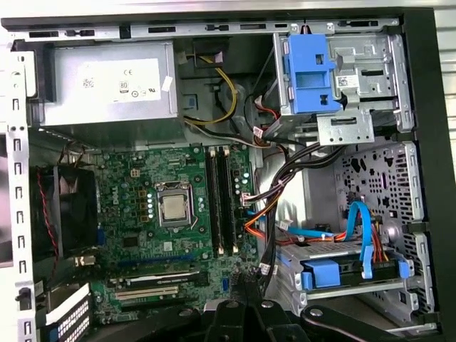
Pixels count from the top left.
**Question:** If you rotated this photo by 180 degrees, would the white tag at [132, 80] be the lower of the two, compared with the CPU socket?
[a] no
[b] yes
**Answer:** [b]

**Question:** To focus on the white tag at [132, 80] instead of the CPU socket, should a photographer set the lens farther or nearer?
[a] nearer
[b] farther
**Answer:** [a]

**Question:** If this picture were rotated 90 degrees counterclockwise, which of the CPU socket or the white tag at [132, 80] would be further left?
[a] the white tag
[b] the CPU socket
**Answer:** [a]

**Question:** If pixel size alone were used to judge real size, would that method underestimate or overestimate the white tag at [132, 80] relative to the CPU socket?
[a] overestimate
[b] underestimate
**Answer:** [a]

